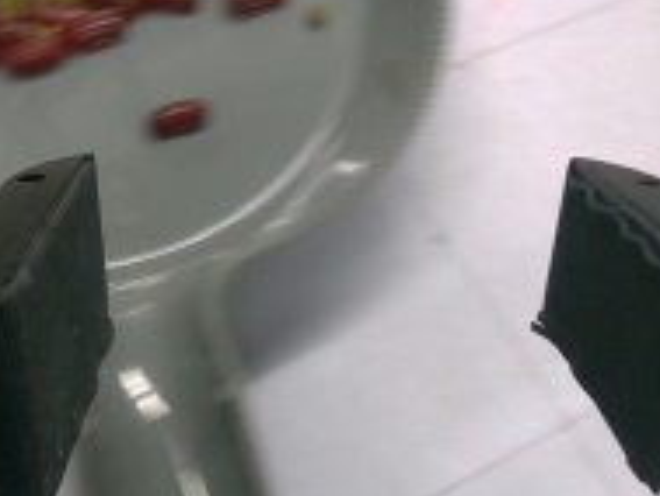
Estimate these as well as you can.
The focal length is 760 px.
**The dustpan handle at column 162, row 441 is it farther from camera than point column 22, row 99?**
No

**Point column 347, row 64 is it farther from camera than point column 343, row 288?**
Yes

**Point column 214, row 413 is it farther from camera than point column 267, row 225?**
No

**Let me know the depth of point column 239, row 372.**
Approximately 15.5 centimetres

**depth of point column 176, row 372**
Approximately 15.4 centimetres

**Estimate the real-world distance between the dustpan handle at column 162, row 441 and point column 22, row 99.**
Approximately 9.5 centimetres

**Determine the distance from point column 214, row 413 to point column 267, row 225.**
Approximately 4.6 centimetres

